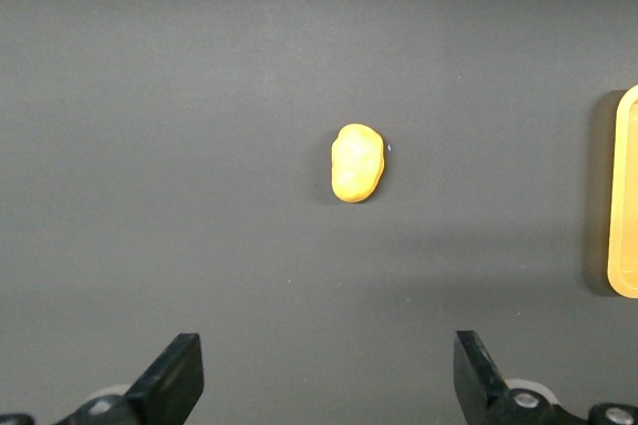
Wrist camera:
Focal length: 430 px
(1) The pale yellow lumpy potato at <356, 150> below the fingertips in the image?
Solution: no
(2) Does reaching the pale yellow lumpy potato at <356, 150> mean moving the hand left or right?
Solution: right
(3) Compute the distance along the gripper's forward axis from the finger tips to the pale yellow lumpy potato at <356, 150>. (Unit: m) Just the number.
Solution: 0.342
